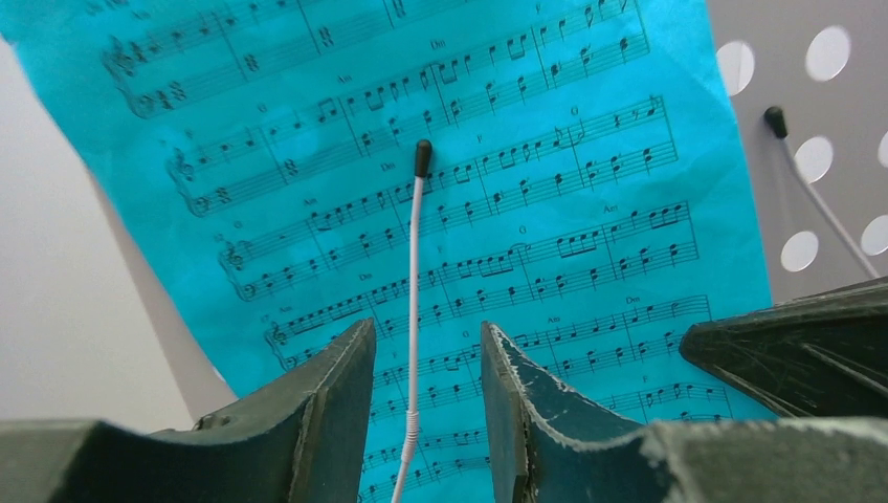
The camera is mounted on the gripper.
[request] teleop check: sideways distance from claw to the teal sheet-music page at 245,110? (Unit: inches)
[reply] left: 2.6in
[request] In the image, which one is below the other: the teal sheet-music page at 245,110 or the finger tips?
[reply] the finger tips
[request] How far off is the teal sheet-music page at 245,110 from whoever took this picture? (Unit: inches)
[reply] 6.4in
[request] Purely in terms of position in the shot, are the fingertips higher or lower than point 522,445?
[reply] higher
